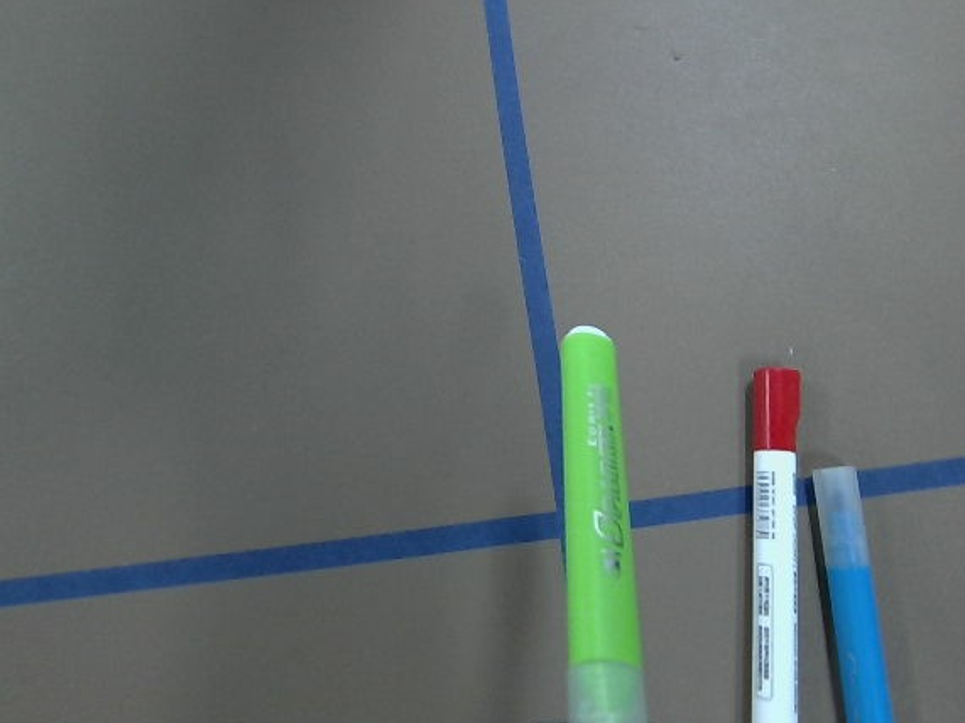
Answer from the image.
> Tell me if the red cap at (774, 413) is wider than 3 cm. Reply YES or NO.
NO.
